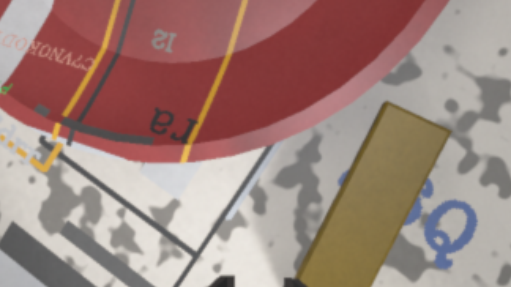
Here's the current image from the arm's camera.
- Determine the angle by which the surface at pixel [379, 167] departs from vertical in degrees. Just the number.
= 90
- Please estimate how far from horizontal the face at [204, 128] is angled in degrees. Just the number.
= 38
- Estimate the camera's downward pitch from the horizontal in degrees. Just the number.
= 81
